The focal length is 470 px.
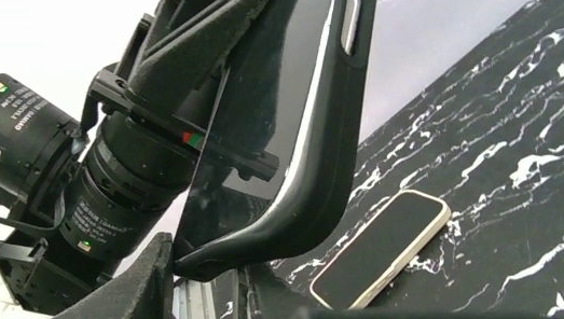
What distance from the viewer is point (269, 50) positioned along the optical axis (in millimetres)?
143

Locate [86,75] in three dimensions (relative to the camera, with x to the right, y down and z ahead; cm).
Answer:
(-25.9, -11.1, 60.1)

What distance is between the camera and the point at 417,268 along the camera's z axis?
0.432 metres

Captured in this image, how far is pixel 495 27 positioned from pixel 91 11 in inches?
21.23

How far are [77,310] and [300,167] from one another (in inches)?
1.97

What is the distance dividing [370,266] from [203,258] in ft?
1.203

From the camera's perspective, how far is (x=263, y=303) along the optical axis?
0.285 feet

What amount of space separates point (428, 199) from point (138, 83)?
14.79 inches

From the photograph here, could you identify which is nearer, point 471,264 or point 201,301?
point 471,264

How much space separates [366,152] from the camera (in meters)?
0.652

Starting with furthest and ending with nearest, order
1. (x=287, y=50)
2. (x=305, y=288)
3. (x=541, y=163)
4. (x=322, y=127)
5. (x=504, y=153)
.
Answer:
(x=305, y=288), (x=504, y=153), (x=541, y=163), (x=287, y=50), (x=322, y=127)

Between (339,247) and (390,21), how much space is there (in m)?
0.335

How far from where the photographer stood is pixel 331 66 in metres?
0.101

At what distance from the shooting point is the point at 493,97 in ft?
1.836

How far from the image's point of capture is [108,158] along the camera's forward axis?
228 millimetres

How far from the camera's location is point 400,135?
0.629 m

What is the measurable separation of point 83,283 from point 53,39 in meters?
0.420

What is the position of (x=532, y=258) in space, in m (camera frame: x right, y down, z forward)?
(0.187, 0.075, 0.368)

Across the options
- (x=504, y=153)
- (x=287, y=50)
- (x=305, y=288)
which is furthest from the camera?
(x=305, y=288)

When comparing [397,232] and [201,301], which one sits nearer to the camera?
[397,232]

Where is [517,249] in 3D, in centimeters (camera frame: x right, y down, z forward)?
(18.2, 7.1, 38.2)

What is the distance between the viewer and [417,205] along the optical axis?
489 mm

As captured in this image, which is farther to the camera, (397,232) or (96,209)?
(397,232)
